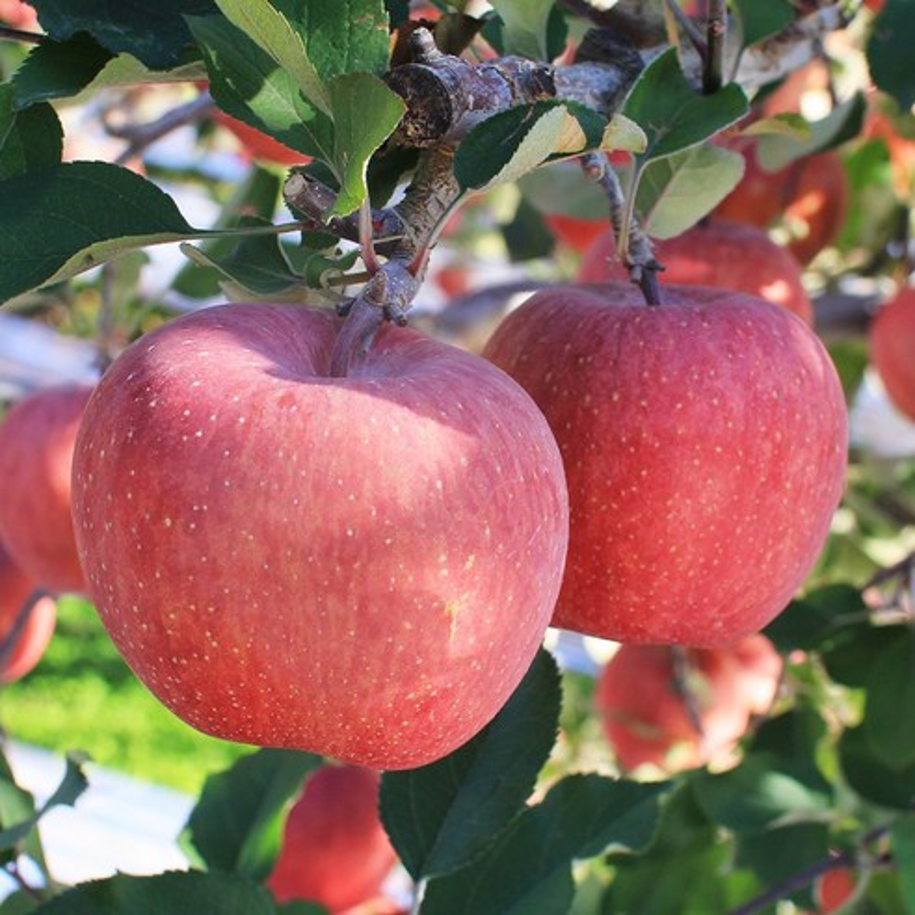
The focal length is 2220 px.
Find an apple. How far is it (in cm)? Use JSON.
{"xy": [320, 530], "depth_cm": 37.1}
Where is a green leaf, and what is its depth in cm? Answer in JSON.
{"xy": [475, 782], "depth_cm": 46.3}
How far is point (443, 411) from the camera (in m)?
0.378
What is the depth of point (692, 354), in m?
0.421
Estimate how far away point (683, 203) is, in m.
0.462
